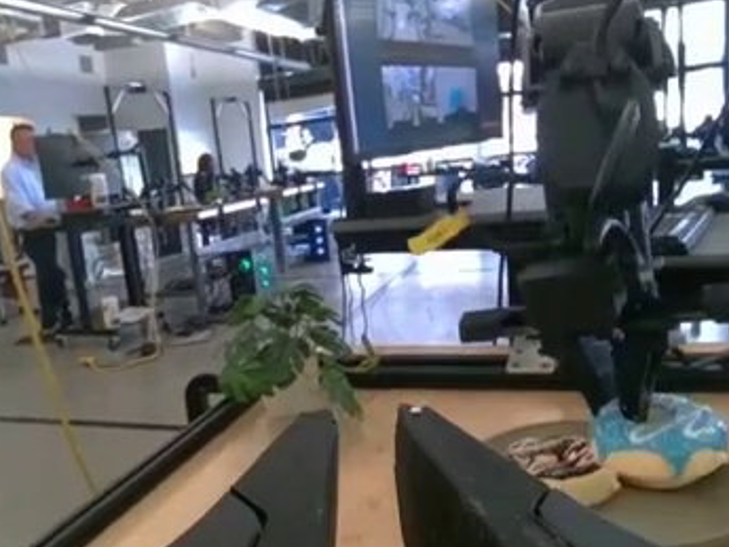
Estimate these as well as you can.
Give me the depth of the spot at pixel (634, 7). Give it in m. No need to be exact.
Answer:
roughly 0.43m
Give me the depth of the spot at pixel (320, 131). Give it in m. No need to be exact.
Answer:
roughly 5.29m
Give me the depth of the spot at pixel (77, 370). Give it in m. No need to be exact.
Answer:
roughly 3.80m
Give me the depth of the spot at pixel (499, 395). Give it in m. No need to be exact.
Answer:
roughly 0.75m
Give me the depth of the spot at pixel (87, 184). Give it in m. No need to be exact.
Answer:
roughly 4.55m
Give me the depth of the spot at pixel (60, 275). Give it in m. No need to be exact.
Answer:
roughly 4.52m
